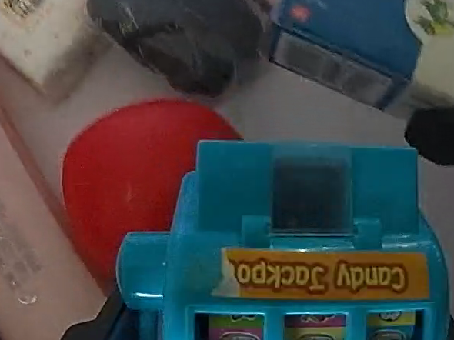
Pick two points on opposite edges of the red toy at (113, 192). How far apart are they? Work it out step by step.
Actual size: about 6.3 cm
Opposite edges: (73, 243), (187, 101)
Size in the image = sqrt((187 - 73)^2 + (243 - 101)^2) = 182 px
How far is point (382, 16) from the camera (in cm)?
11.4
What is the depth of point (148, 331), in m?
0.096
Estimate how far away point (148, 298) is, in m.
0.089
